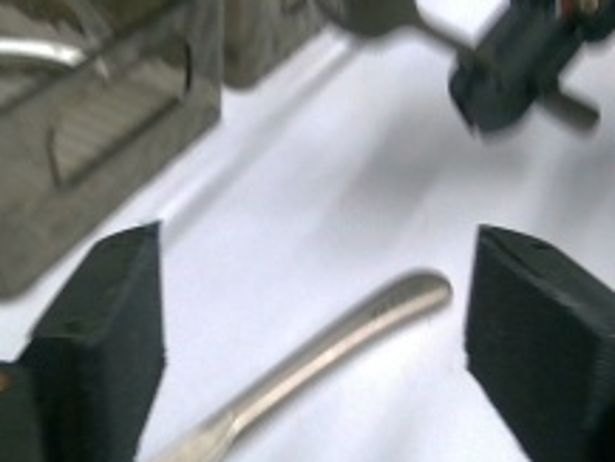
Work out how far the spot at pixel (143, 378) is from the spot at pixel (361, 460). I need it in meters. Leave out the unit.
0.13

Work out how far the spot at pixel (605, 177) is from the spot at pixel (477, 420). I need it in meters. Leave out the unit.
0.17

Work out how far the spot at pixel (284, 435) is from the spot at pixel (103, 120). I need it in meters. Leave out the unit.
0.19

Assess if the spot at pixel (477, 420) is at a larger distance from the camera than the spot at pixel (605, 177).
No.

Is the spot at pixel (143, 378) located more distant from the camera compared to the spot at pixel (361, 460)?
No.

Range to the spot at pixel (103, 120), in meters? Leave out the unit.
0.30

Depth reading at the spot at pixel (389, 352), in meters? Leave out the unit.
0.23

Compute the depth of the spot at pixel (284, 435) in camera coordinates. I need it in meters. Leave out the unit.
0.20

